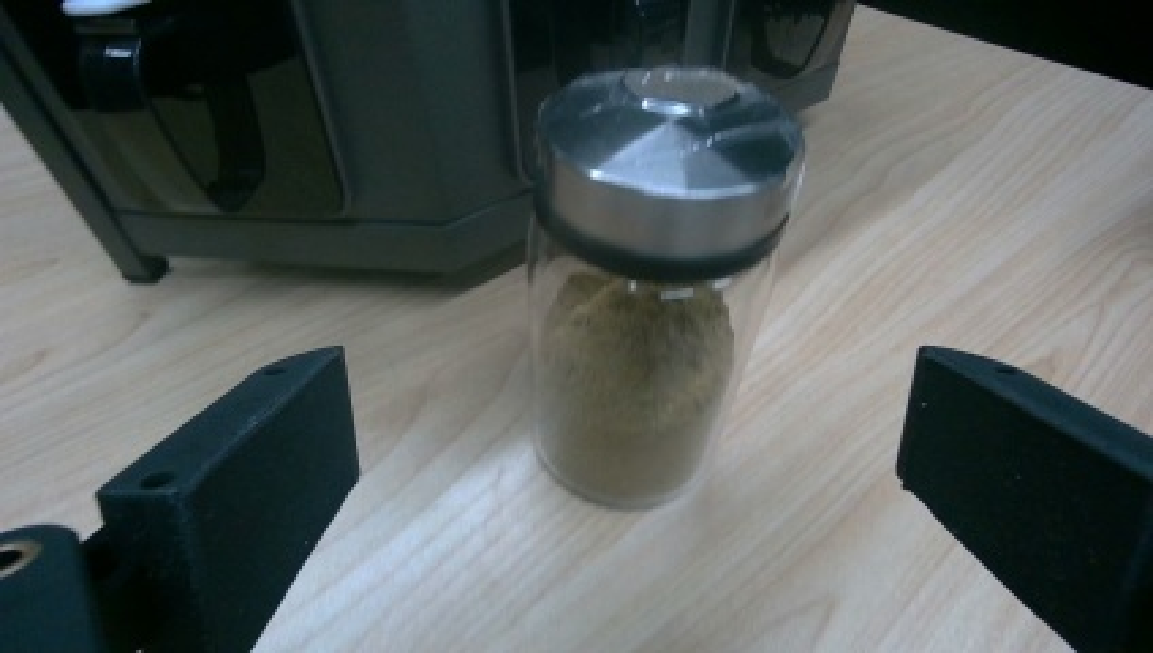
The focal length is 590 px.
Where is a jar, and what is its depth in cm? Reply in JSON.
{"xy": [670, 145], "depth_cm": 11.5}
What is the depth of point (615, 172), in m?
0.109
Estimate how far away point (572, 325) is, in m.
0.132
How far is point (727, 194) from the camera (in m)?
0.107
